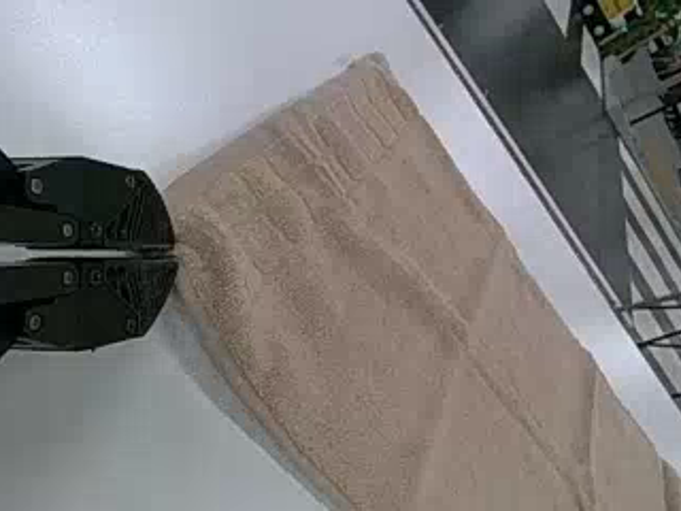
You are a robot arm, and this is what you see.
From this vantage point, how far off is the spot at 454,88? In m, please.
0.526
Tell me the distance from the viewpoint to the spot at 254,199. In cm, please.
26.7
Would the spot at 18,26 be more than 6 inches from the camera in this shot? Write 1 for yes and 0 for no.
1
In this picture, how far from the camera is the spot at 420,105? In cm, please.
45.6
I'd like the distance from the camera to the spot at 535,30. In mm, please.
4715
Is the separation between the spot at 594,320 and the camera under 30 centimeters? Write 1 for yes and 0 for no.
0
